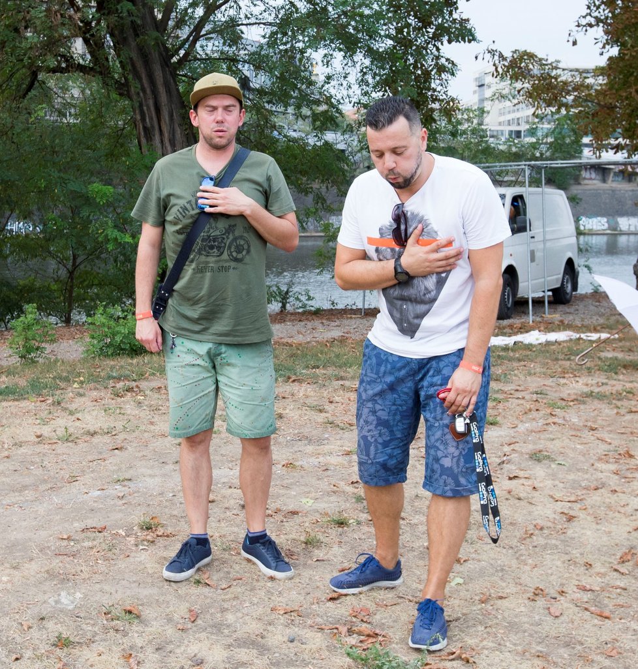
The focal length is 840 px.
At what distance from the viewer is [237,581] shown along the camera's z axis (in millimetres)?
3578

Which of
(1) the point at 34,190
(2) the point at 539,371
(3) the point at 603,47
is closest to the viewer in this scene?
(2) the point at 539,371

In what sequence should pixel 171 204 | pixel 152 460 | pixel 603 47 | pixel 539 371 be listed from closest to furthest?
1. pixel 171 204
2. pixel 152 460
3. pixel 539 371
4. pixel 603 47

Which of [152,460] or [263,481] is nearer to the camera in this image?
[263,481]

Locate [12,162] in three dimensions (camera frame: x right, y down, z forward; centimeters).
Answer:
(-543, -305, 1491)

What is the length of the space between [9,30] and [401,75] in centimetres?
575

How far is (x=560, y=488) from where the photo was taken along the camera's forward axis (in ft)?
16.0

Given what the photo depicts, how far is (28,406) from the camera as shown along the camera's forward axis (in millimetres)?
6855

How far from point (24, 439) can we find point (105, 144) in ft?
35.3

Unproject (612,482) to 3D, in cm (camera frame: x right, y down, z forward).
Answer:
(175, 88, 501)

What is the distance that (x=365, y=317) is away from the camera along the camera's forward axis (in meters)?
15.2

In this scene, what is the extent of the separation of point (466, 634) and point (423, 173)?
1.71 m

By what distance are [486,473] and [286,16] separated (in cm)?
1047

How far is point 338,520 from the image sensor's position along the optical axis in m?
4.28

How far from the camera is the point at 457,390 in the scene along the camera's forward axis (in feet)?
9.41

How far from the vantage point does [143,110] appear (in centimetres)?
1346

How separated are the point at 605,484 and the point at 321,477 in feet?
5.49

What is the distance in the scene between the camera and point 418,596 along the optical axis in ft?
11.4

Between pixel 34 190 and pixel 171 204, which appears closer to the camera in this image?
pixel 171 204

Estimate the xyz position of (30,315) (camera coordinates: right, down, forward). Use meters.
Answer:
(-3.51, -0.23, 10.24)

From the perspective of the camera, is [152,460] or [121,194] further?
[121,194]

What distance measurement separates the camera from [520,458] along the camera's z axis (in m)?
5.42

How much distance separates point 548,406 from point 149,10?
914 centimetres
